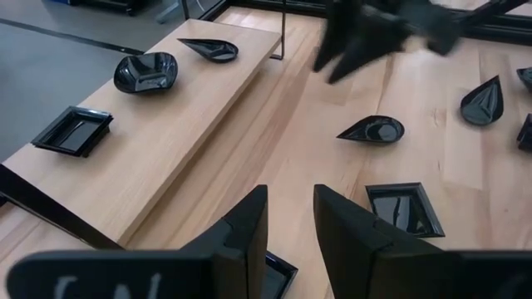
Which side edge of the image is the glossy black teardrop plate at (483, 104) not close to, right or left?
left
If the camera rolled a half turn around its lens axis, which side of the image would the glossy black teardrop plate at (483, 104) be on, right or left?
left
